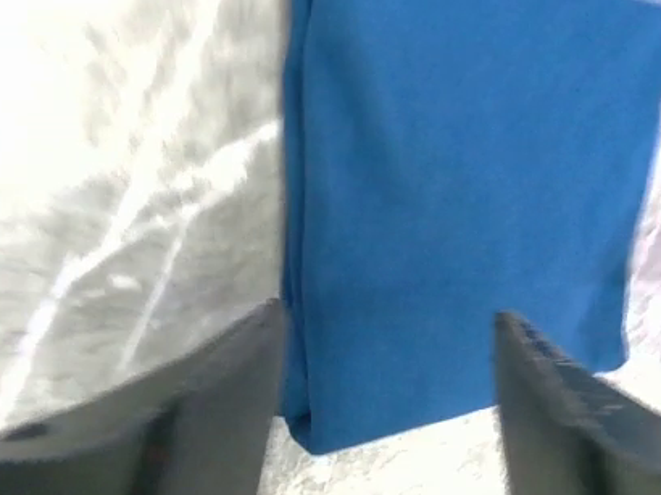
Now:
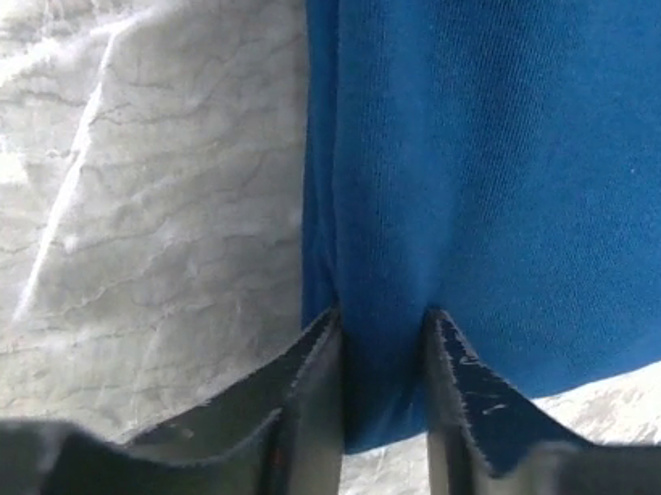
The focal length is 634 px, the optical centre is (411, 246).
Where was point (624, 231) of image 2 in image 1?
[466, 315]
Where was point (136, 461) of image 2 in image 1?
on the gripper
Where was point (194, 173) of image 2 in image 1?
[222, 285]
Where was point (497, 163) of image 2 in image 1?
[387, 275]
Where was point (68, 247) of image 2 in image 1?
[153, 327]
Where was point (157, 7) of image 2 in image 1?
[211, 200]
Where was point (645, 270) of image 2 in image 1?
[483, 339]
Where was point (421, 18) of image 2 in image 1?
[343, 201]
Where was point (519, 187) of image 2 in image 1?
[401, 289]
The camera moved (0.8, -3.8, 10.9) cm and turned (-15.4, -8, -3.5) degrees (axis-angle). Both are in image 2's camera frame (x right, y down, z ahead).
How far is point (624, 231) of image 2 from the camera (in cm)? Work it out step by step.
In image 1: (466, 315)
Lens distortion: small
Without the rotation = (466, 315) rotated by (15.4, 8, 3.5) degrees = (559, 149)
Parallax in y = 149 - 231 = -82 px
Pixels from centre = 149 - 246 = -97 px
Depth = (focal length * move down - pixels from centre * move ahead) / parallax = (634 * (-3.8) - (-97) * 10.9) / (-82) = (-2409.2 - (-1057.3)) / (-82) = -1351.9 / (-82) = 16.5 cm
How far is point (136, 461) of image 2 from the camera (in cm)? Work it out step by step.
In image 1: it moves with the camera, so can't triangulate
Depth: about 4.1 cm
